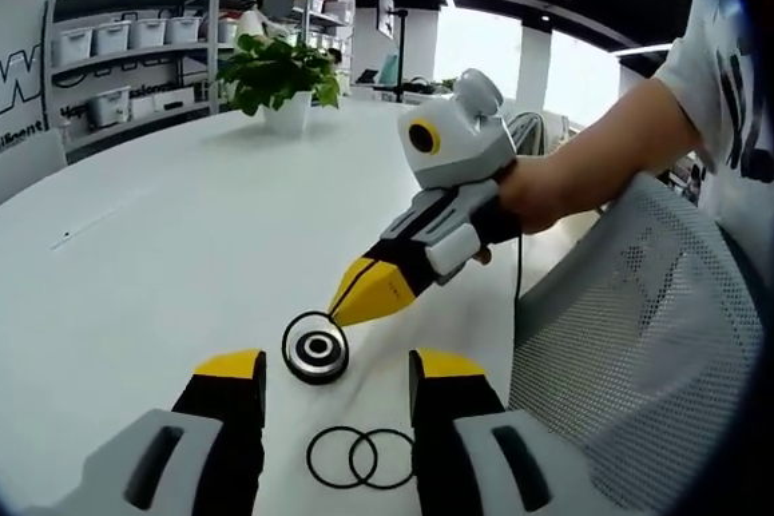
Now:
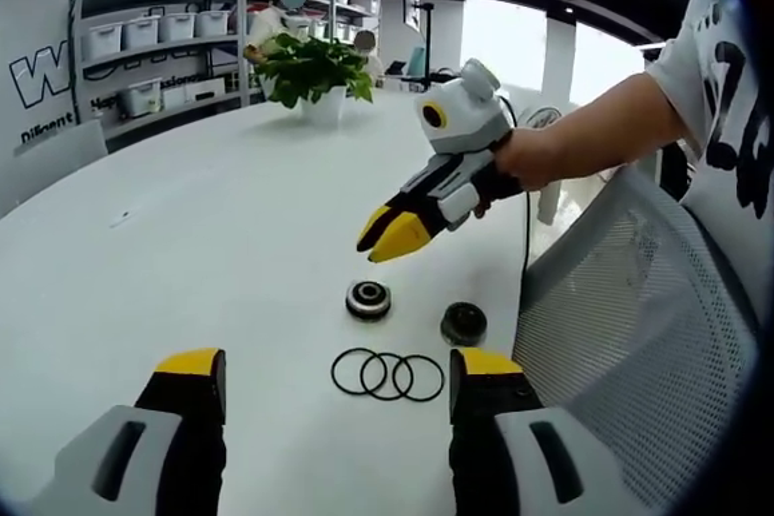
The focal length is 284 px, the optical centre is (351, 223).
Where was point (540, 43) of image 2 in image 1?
[515, 51]
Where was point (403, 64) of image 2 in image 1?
[375, 73]
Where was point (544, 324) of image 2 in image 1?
[541, 372]
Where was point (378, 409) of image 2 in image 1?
[333, 498]
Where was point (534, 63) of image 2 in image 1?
[508, 71]
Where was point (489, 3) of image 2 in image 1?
[465, 12]
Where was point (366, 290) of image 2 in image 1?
[315, 345]
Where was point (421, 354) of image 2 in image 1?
[388, 428]
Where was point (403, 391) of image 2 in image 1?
[362, 476]
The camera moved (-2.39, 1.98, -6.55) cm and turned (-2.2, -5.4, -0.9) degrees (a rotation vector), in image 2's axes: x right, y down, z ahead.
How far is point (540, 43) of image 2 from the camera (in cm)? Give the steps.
Match in image 1: (515, 51)
Lens distortion: too large to triangulate
Depth by eye ≈ 339.7 cm
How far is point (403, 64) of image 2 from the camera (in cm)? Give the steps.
Match in image 1: (375, 73)
Lens distortion: too large to triangulate
Depth by eye ≈ 192.1 cm
